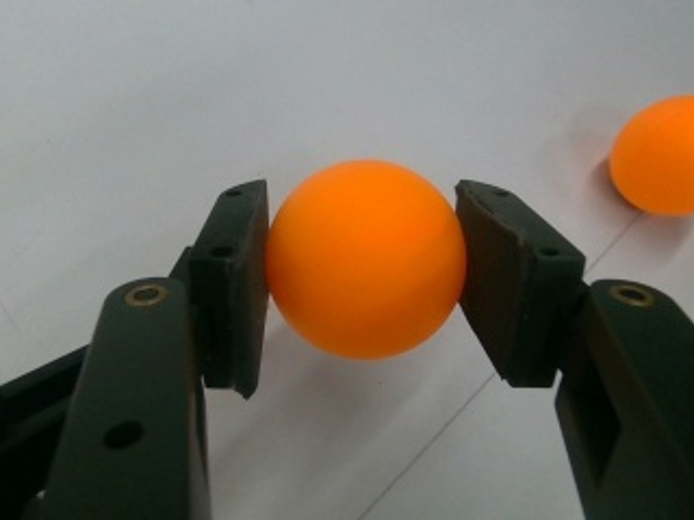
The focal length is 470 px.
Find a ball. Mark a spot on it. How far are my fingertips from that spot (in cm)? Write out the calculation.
Where the fingertips would meet: at (352, 239), depth ≈ 10.8 cm
Ball: at (365, 258), depth ≈ 8.5 cm
Ahead = object depth − fingertip depth = 8.5 − 10.8 = -2.3 cm
Right of the fingertips ≈ 0.1 cm
Down from the fingertips ≈ 0.4 cm
Total distance = √(ahead² + right² + down²) = √((-2.3)² + 0.1² + 0.4²) = 2.3 cm
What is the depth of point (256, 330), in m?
0.09
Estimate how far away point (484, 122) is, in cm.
17.9
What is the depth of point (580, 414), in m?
0.08
